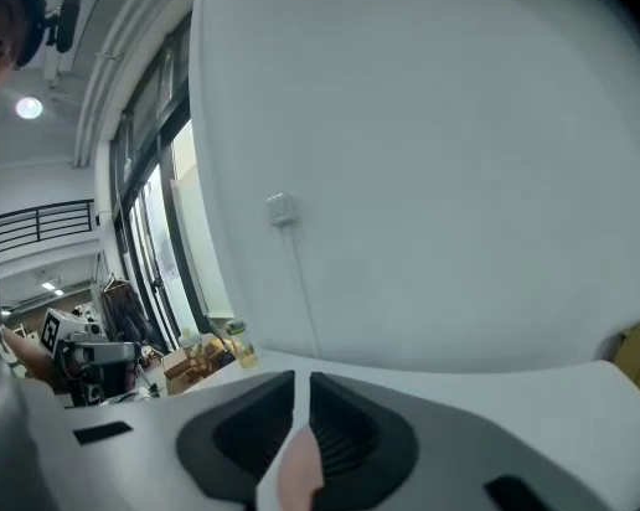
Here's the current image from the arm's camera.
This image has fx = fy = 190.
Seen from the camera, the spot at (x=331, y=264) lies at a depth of 56.1 cm.
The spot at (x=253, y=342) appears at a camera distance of 74.2 cm.
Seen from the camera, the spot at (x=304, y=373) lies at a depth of 49.8 cm.
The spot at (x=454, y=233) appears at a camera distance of 41.7 cm.
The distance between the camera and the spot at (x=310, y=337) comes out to 62.5 cm.
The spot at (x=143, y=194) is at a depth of 169.7 cm.
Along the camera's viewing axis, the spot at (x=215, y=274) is 129.2 cm out.
